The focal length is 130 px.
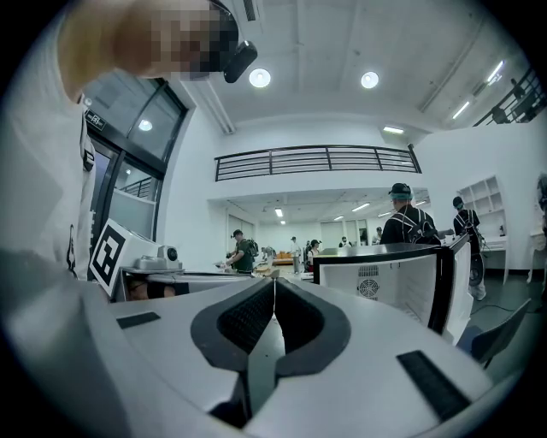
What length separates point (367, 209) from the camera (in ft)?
14.501

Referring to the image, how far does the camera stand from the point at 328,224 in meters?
5.399

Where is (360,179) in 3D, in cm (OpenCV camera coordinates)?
(209.5, -89.1, 277.6)

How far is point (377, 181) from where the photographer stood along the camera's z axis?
2.695 meters

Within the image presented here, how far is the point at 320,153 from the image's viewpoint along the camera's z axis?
313.8 centimetres

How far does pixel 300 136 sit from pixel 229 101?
2.191 metres

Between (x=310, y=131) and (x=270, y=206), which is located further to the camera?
(x=270, y=206)

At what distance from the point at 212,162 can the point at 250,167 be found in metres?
1.123

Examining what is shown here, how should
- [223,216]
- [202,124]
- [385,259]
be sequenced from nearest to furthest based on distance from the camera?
1. [385,259]
2. [202,124]
3. [223,216]

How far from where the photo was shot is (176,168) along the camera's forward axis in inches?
84.50

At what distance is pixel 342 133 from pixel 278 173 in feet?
7.562

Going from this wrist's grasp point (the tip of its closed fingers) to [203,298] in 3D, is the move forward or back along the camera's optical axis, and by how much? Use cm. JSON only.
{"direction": "back", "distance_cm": 4.4}

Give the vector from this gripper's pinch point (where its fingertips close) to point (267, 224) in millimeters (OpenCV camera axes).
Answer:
(-290, 342, 5563)

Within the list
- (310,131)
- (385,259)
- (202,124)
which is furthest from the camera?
(310,131)

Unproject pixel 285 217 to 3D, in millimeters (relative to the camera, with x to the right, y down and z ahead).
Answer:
(430, 88, 5344)

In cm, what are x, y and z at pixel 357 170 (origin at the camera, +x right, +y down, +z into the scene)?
(207.9, -112.6, 282.7)

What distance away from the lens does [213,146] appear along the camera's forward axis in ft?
10.712

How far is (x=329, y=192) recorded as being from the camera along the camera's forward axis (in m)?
3.020

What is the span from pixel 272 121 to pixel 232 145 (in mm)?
1419

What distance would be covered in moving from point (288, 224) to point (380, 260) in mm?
5259

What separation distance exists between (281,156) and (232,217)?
2.661 metres

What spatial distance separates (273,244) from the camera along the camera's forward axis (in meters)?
5.488

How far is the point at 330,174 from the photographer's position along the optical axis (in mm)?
2900

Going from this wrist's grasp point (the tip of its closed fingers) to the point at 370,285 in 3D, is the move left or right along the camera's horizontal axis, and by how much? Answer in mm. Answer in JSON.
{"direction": "right", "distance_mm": 430}

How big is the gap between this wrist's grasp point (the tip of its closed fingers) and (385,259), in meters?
0.401

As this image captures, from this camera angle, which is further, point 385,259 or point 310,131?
point 310,131

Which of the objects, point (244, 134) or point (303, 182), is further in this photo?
point (244, 134)
